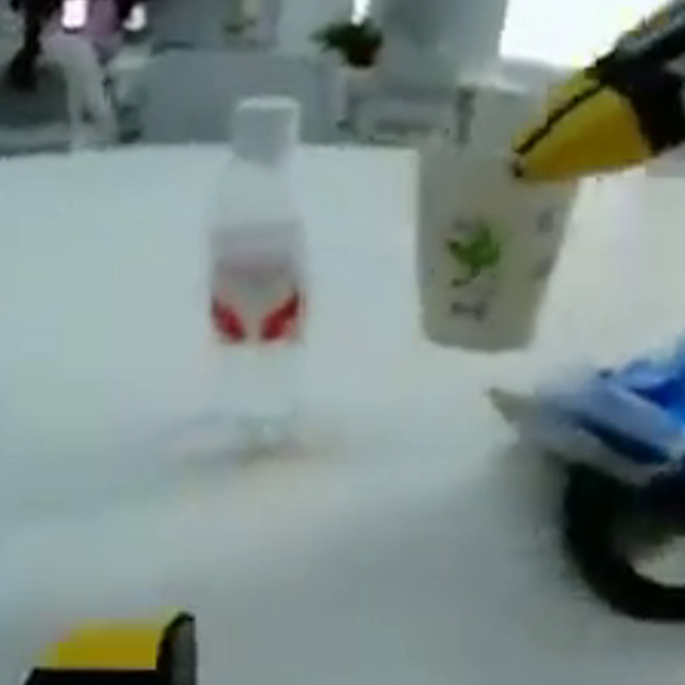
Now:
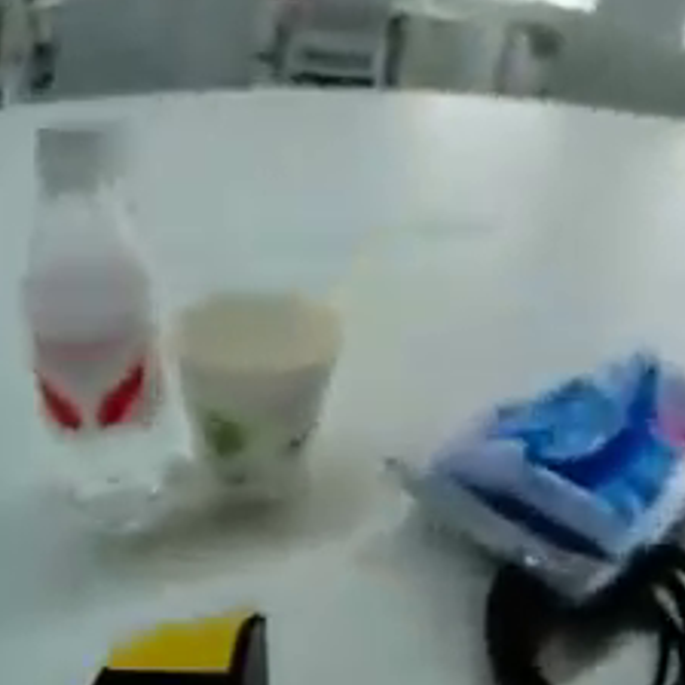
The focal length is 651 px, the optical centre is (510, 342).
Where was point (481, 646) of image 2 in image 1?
[559, 529]
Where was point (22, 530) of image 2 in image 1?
[166, 443]
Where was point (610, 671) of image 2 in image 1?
[666, 561]
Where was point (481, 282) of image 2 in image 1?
[555, 296]
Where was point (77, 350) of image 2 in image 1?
[253, 274]
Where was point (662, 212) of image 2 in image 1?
out of view
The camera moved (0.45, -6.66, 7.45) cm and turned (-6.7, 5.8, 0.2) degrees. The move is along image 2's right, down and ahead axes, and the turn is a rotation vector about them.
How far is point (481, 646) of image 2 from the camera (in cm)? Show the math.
Same point in image 1: (559, 529)
Lens distortion: too large to triangulate
Estimated depth ≈ 24.8 cm
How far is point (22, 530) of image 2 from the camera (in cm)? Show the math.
Same point in image 1: (166, 443)
Lens distortion: too large to triangulate
Estimated depth ≈ 22.7 cm
